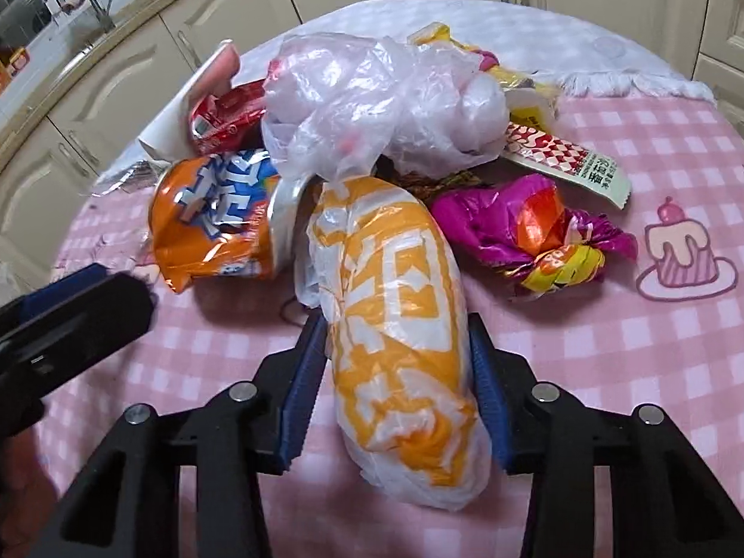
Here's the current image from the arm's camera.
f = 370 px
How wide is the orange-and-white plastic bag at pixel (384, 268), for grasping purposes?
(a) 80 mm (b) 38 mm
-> b
